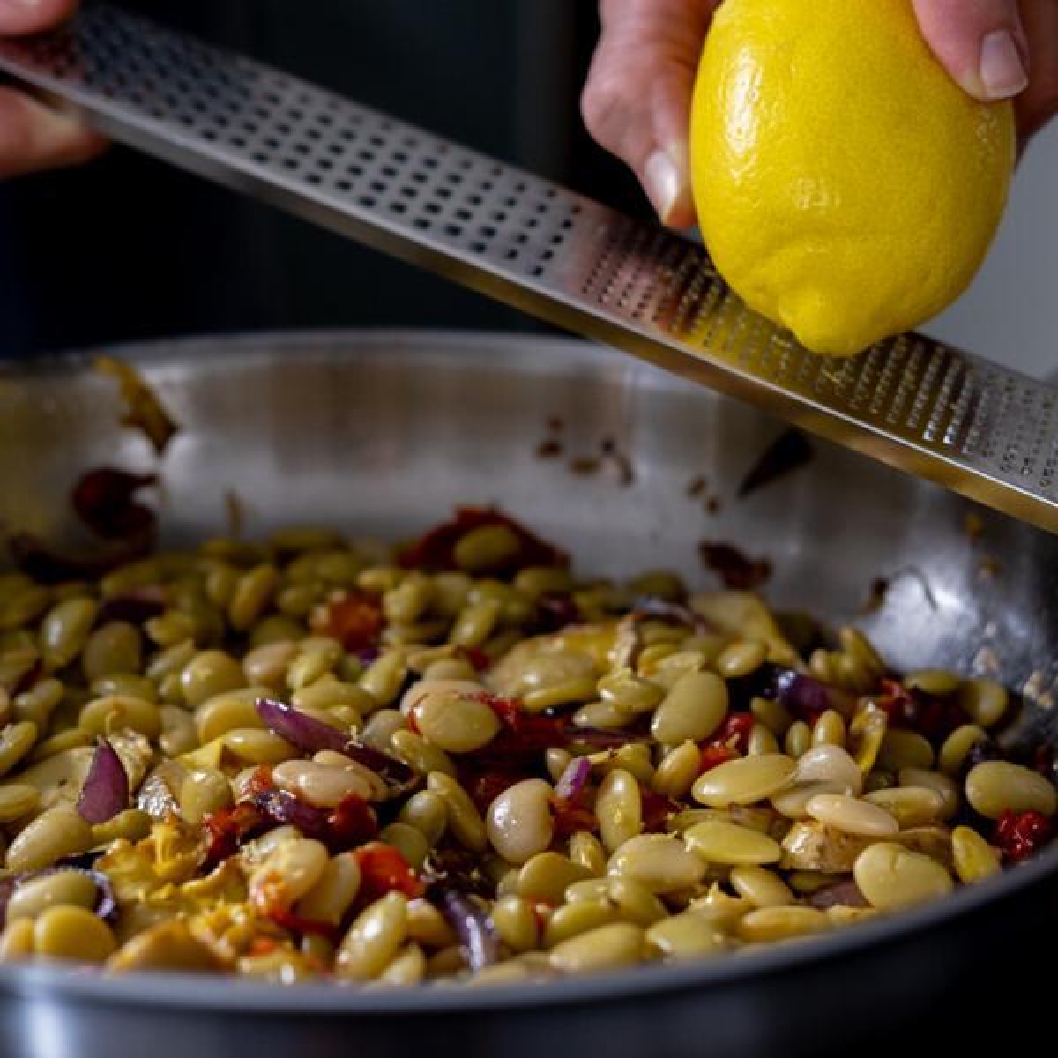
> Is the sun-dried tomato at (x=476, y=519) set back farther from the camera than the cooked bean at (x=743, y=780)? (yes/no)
Yes
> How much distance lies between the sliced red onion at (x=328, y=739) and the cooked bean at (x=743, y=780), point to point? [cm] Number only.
7.6
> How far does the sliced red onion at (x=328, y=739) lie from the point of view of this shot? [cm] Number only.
46.5
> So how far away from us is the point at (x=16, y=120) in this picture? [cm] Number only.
55.4
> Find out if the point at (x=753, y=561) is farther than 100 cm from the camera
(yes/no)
No
